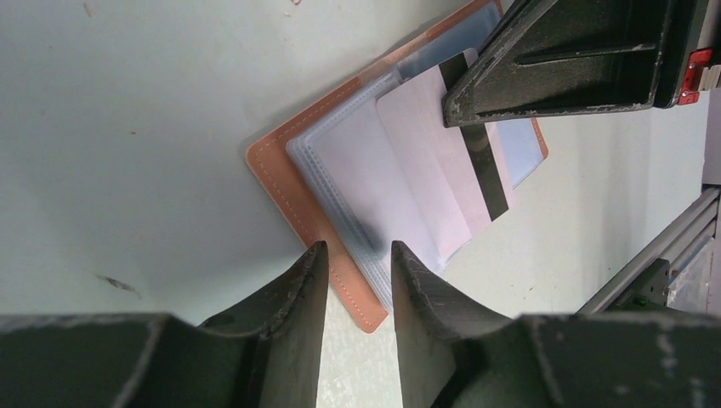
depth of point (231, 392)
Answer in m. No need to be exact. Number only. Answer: 0.05
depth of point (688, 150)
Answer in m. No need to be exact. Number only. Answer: 0.42
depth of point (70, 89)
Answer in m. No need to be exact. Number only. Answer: 0.10
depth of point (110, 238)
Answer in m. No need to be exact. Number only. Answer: 0.11
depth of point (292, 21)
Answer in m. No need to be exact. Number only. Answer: 0.13
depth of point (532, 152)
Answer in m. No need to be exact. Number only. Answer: 0.23
